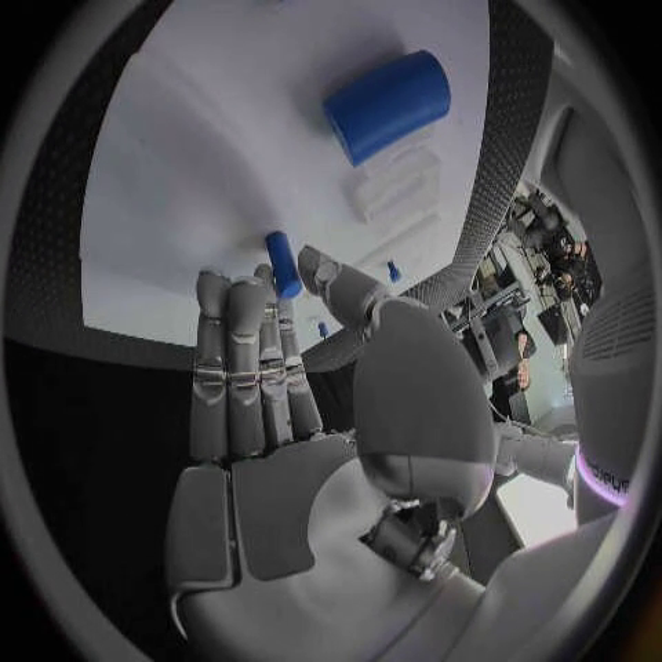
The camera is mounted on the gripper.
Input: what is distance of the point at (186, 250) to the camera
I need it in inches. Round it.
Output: Roughly 4 inches from the viewpoint.
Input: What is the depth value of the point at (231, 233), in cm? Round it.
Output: It's roughly 12 centimeters from the lens.
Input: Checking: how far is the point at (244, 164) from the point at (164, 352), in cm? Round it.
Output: About 25 centimeters apart.
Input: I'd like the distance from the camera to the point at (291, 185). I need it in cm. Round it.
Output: About 11 centimeters.
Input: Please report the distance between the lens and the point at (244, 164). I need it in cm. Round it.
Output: Depth: 8 centimeters.
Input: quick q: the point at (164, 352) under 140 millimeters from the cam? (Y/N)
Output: N.
